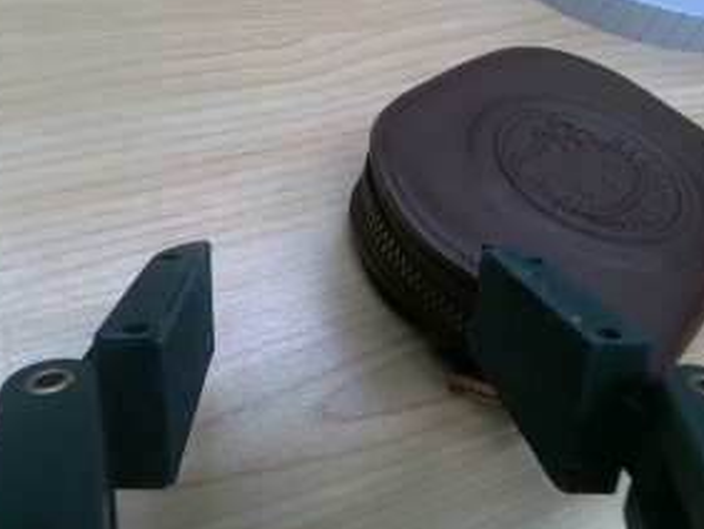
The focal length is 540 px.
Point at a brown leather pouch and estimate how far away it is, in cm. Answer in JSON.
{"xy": [532, 158], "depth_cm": 13.4}
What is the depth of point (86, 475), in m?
0.05
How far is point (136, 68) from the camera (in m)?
0.18
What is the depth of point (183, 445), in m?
0.08
